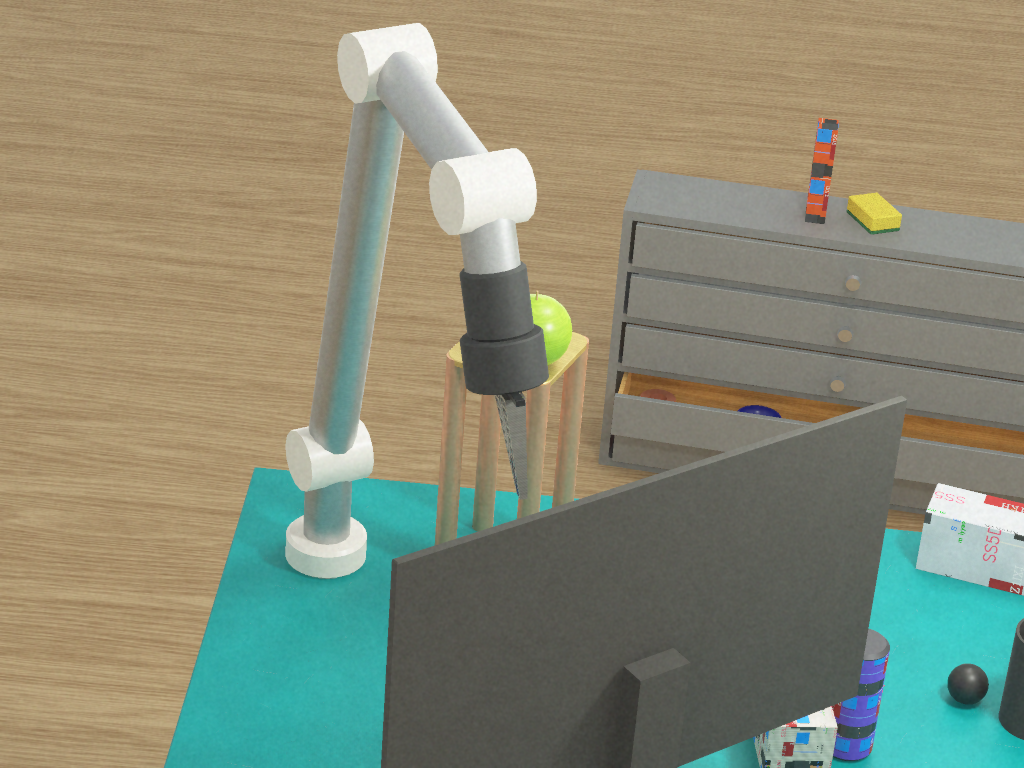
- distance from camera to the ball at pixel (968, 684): 2.7m
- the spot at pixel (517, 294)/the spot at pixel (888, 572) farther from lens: the spot at pixel (888, 572)
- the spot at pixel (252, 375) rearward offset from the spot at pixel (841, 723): 2.3m
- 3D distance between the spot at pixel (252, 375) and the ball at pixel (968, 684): 2.5m
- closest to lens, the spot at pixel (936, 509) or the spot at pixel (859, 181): the spot at pixel (936, 509)
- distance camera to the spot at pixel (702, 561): 2.2m
